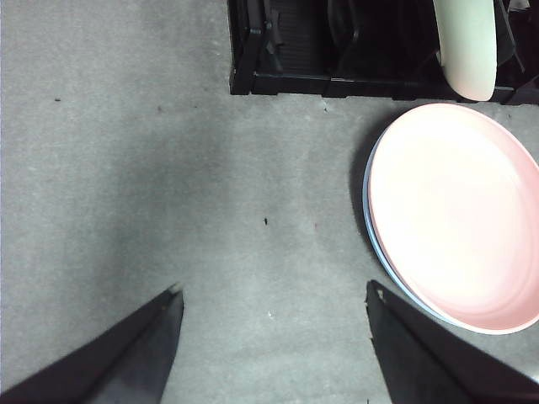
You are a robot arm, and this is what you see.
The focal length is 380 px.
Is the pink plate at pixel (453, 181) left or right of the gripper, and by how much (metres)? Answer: right 0.17
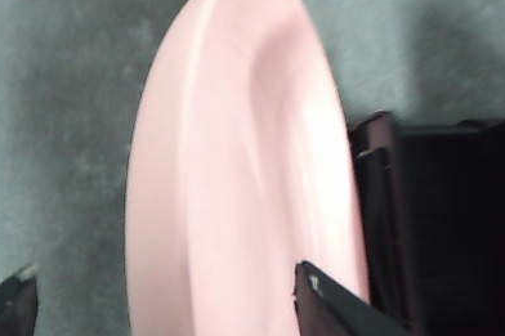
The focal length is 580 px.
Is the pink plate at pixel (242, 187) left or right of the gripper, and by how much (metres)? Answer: right 0.03
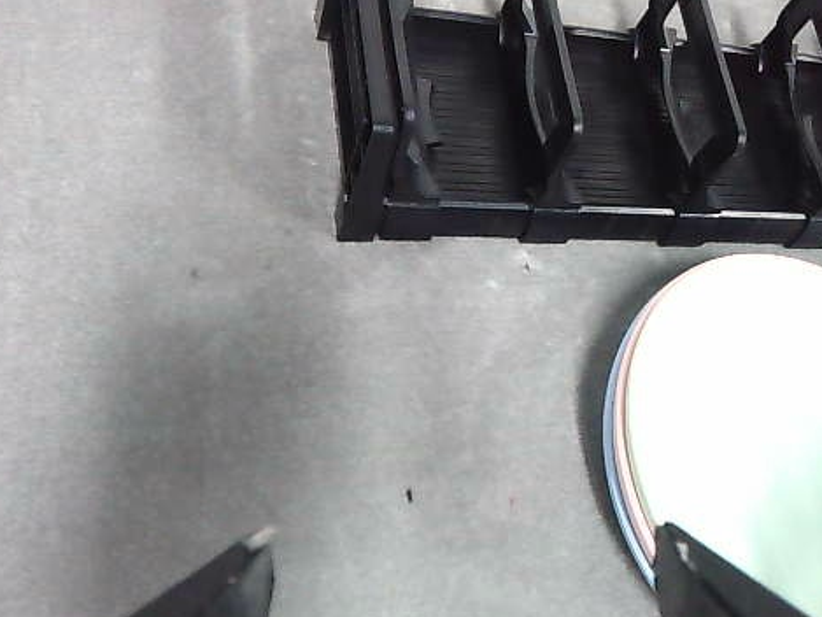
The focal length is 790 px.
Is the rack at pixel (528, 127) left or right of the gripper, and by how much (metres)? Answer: right 0.03
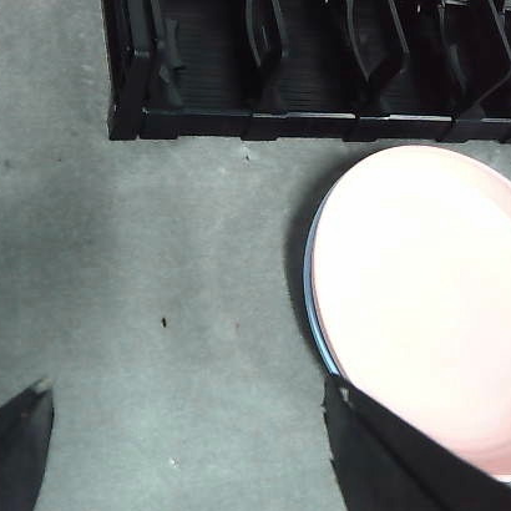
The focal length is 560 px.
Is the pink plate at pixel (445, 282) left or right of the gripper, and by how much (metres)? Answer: right 0.17
